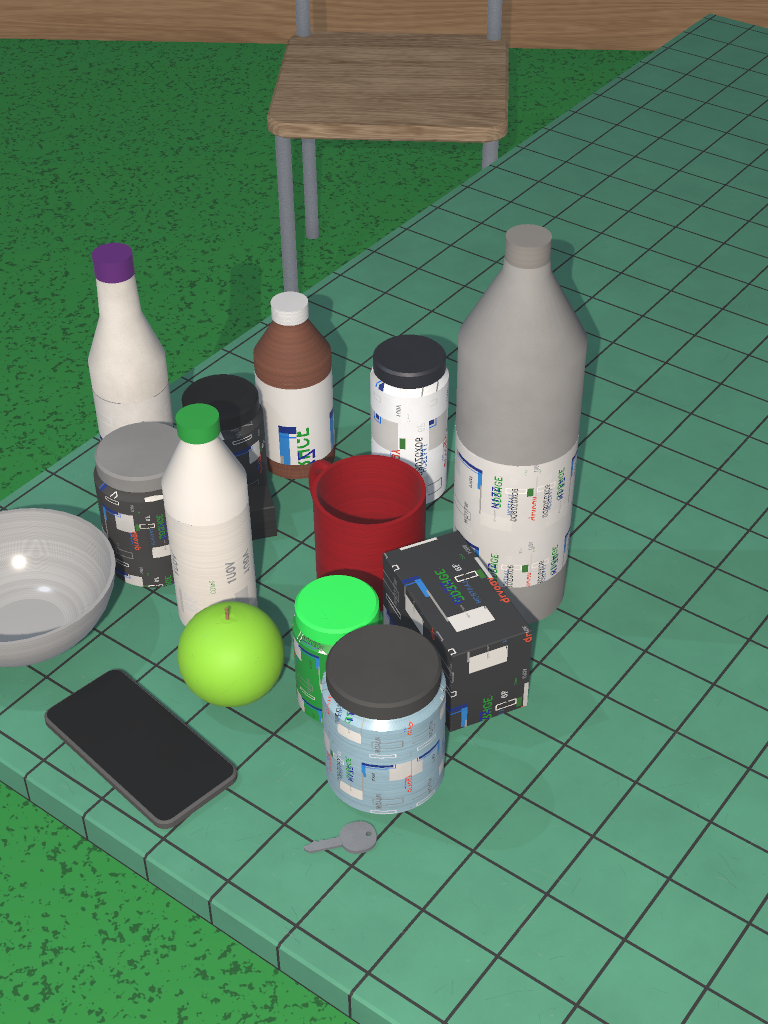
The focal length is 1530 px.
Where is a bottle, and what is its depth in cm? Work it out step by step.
Location: (520, 425)
Opposite edges: (456, 417), (578, 428)
Size in the image = √((578 − 456)² + (428 − 417)²) = 122 px
Actual size ≈ 8.5 cm
Depth = focal length × actual size ÷ size in the image = 1530 × 8.5 ÷ 122 = 106.6 cm
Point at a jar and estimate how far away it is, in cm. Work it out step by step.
Location: (411, 407)
Opposite edges: (371, 419), (447, 419)
Size in the image = 447 − 371 = 76 px
Actual size ≈ 6.0 cm
Depth = focal length × actual size ÷ size in the image = 1530 × 6.0 ÷ 76 = 120.8 cm
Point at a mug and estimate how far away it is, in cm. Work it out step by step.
Location: (364, 502)
Opposite edges: (314, 533), (425, 533)
Size in the image = 425 − 314 = 111 px
Actual size ≈ 8.4 cm
Depth = focal length × actual size ÷ size in the image = 1530 × 8.4 ÷ 111 = 115.8 cm
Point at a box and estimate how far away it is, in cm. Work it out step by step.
Location: (461, 625)
Opposite edges: (408, 546), (509, 711)
Size in the image = √((509 − 408)² + (711 − 546)²) = 193 px
Actual size ≈ 13.9 cm
Depth = focal length × actual size ÷ size in the image = 1530 × 13.9 ÷ 193 = 110.2 cm
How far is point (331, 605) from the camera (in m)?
1.04
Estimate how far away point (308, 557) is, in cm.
122.2
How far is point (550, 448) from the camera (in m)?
1.06
